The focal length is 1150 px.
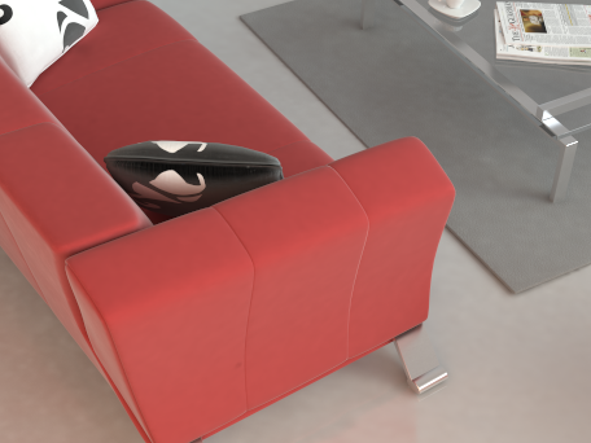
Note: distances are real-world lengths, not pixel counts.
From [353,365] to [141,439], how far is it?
596mm

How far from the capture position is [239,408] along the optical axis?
9.01 feet

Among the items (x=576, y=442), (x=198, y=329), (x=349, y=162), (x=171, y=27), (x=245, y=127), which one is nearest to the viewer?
(x=198, y=329)

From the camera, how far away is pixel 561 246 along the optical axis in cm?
345

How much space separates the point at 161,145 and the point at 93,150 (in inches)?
23.4

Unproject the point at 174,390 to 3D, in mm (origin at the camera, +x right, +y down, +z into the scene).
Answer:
(-269, 377, 2566)

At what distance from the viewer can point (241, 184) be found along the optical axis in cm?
262

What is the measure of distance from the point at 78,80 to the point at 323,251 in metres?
1.20

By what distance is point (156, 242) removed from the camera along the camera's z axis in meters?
2.37

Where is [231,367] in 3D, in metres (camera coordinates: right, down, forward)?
(-0.15, 0.34, 2.64)

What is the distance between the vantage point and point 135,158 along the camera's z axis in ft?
8.56

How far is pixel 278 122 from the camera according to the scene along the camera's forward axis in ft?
10.7

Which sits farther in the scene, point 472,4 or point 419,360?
point 472,4

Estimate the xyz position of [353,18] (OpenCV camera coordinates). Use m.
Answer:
(0.22, -0.76, 4.40)

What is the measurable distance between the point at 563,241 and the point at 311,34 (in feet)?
4.45

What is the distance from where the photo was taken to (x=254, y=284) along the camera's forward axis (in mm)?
2458

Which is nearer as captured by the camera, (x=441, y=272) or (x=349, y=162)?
(x=349, y=162)

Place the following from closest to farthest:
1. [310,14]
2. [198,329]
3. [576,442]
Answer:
[198,329], [576,442], [310,14]

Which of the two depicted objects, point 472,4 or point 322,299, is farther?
point 472,4

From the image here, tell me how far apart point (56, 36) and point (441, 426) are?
1558 millimetres

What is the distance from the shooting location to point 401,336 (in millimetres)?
3007

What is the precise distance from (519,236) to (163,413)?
1.38 m

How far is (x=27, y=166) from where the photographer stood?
2.52 m
